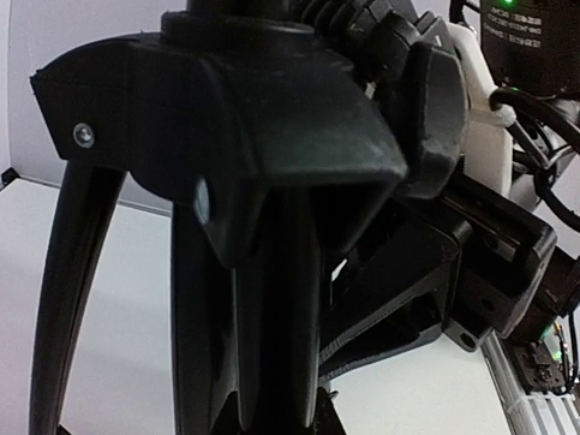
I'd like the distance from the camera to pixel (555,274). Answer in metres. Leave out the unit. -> 0.410
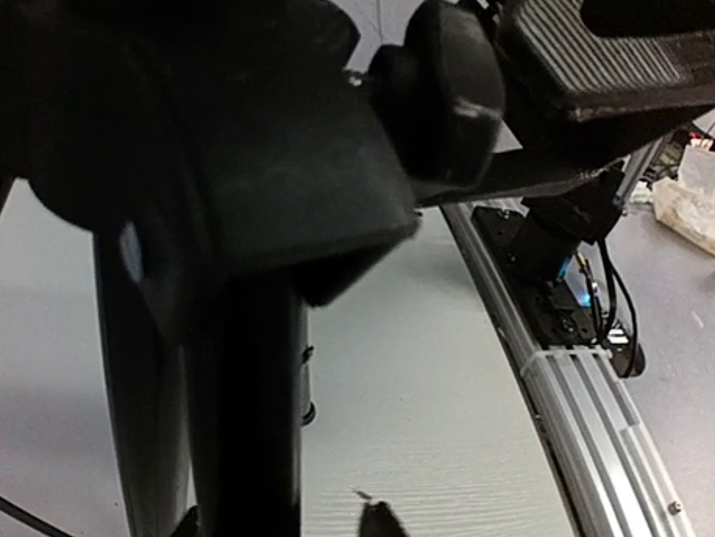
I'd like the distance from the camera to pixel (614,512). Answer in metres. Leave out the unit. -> 0.348
